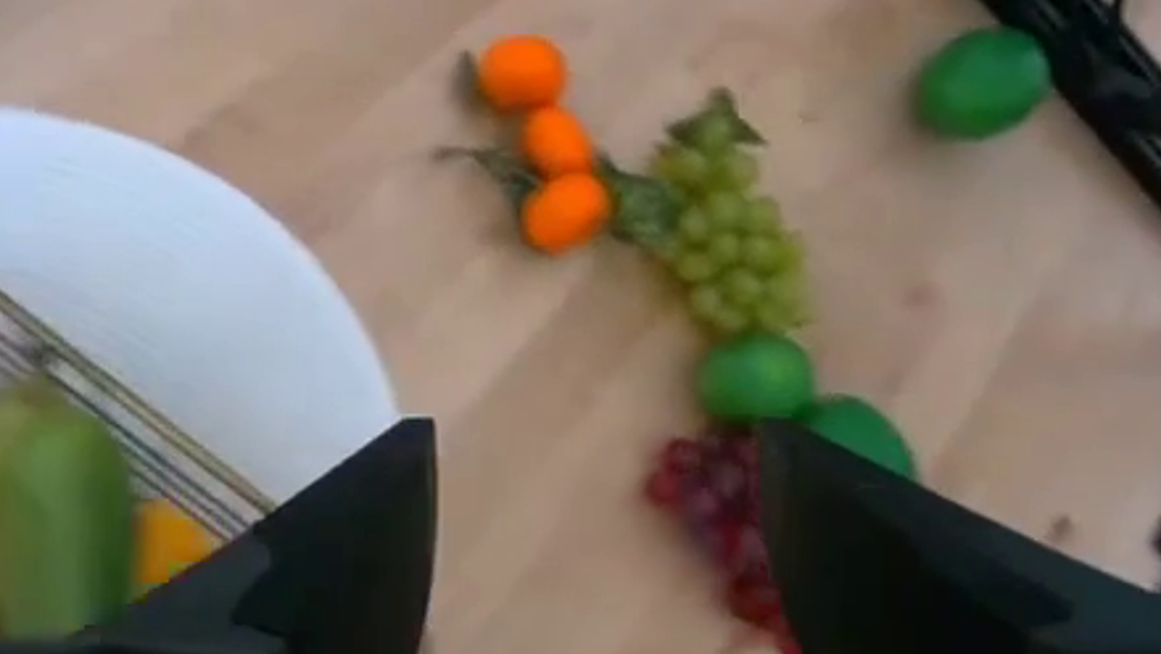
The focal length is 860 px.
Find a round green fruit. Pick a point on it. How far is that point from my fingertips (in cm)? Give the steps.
Where the fingertips would meet: at (592, 455), depth ≈ 11.0 cm
Round green fruit: at (985, 77), depth ≈ 50.9 cm
Ahead = object depth - fingertip depth = 50.9 - 11.0 = 39.9 cm
Right of the fingertips ≈ 27.3 cm
Down from the fingertips ≈ -15.6 cm
Total distance = √(ahead² + right² + down²) = √(39.9² + 27.3² + (-15.6)²) = 50.8 cm
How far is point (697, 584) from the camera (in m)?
0.446
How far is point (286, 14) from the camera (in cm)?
42.8
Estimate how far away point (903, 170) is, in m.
0.545
